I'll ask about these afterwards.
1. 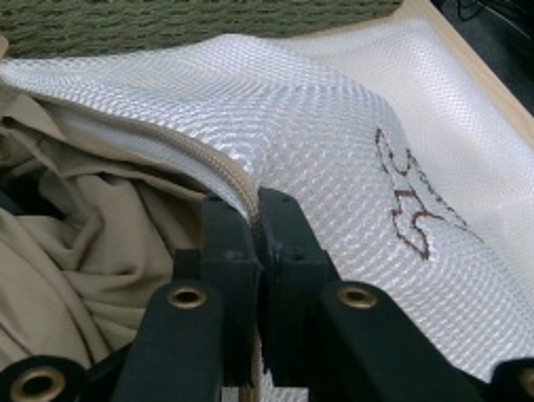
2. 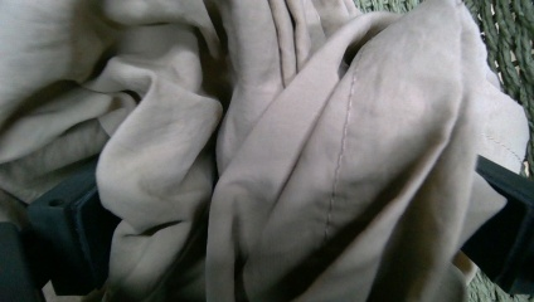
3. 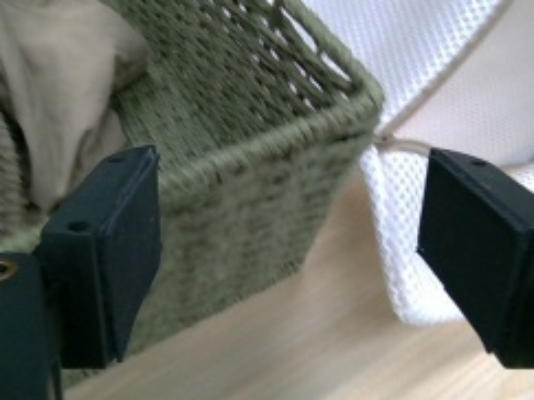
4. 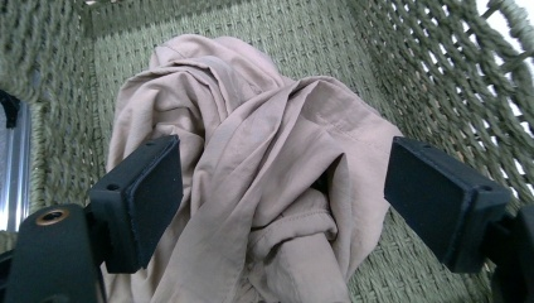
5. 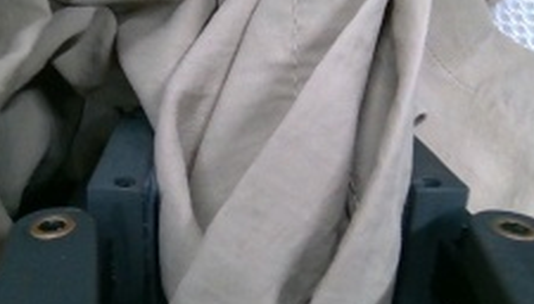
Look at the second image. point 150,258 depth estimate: 7 cm
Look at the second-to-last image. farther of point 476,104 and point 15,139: point 15,139
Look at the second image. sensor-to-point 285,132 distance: 6 cm
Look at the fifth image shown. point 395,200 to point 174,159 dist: 3 cm
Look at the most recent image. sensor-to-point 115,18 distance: 9 cm
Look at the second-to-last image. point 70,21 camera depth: 23 cm
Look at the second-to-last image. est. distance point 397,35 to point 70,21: 27 cm
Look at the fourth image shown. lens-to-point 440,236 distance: 8 cm
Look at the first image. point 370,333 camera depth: 7 cm
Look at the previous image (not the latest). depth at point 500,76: 14 cm
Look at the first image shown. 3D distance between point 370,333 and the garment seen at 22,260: 11 cm
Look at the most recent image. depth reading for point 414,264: 8 cm
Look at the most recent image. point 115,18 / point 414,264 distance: 6 cm
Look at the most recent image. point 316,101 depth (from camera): 8 cm
